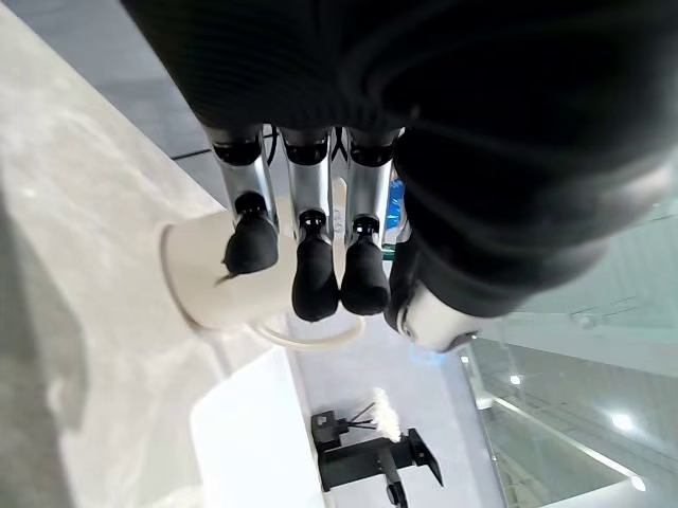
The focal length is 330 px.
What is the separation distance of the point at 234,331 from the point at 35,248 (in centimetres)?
19.4

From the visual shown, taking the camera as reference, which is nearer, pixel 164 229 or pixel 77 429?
pixel 77 429

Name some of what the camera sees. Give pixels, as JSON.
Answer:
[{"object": "cup", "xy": [209, 287]}]

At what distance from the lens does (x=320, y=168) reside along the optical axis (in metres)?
0.14

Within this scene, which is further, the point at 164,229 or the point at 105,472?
the point at 164,229

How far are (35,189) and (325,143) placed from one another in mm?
134

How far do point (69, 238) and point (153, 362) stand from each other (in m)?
0.08

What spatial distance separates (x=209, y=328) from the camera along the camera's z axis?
274mm

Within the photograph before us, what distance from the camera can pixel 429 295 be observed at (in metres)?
0.11

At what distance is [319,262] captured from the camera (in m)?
0.14

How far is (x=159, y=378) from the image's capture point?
195 mm

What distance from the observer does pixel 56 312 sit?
0.14 metres

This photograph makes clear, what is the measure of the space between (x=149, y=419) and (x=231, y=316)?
4.05 inches

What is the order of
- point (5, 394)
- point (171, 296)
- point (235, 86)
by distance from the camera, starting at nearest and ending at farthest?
point (235, 86) < point (5, 394) < point (171, 296)

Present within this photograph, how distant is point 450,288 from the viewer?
9.9 centimetres

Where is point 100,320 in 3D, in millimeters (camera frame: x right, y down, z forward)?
(-121, 22, 163)

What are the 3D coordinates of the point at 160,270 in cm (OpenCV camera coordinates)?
(-13.2, -0.3, 23.5)

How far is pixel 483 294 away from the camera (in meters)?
0.09
